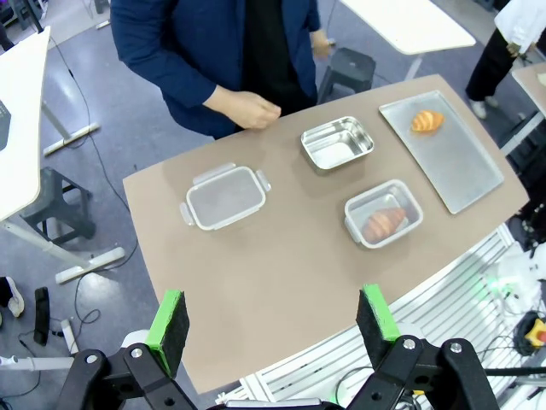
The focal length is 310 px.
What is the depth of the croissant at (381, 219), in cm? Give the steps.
Real span ≈ 6.8 cm
Edges: (376, 211), (391, 234)
Span in pixels = √((391 - 376)² + (234 - 211)²) = 27 px
Depth = focal length · real span / span in pixels = 310 · 6.8 / 27 = 78.1 cm
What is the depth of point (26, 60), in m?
1.044
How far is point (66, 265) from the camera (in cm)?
158.4
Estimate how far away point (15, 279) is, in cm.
151.9
